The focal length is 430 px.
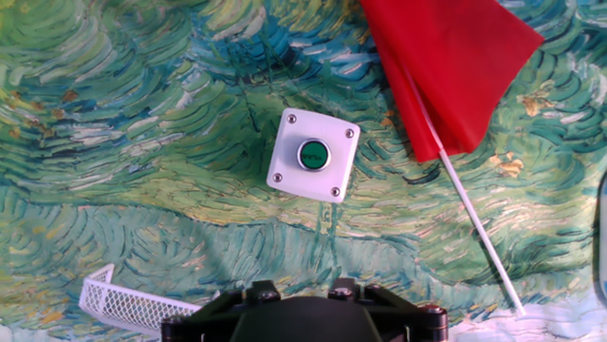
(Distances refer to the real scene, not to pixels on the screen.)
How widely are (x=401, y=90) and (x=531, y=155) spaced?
0.16 metres

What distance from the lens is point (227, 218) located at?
44.4 cm

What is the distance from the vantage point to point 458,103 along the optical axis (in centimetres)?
43.1

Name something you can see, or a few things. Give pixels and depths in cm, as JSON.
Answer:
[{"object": "stick", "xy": [479, 228], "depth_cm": 45.4}, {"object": "pennant", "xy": [446, 66], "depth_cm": 43.6}]

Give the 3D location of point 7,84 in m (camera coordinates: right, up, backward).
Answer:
(-0.304, 0.094, -0.433)

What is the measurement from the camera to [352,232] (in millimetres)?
452

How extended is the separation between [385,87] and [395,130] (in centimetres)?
4.6

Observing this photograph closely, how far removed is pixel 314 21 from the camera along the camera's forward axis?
447 millimetres

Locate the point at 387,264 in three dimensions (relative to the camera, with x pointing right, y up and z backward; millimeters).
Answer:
(85, -93, -454)

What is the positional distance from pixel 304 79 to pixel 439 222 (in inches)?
8.16

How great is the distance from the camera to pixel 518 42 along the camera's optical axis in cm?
45.7

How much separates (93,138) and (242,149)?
0.15m

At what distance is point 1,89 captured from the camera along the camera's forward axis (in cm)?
43.3

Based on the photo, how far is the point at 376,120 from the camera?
449 mm

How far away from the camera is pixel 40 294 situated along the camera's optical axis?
17.22 inches
